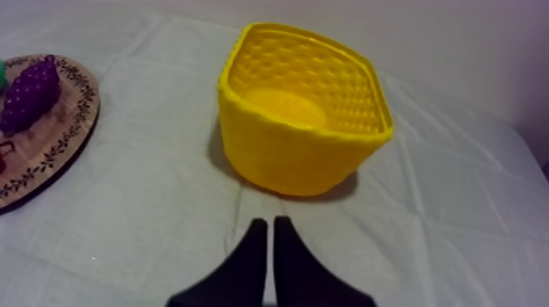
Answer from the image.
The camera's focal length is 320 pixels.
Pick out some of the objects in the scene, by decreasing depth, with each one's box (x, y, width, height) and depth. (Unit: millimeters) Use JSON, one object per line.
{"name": "yellow plastic basket", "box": [218, 23, 175, 173], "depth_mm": 459}
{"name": "purple toy grapes", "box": [0, 56, 60, 77], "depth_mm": 292}
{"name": "round decorated plate", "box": [0, 55, 100, 157], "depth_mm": 278}

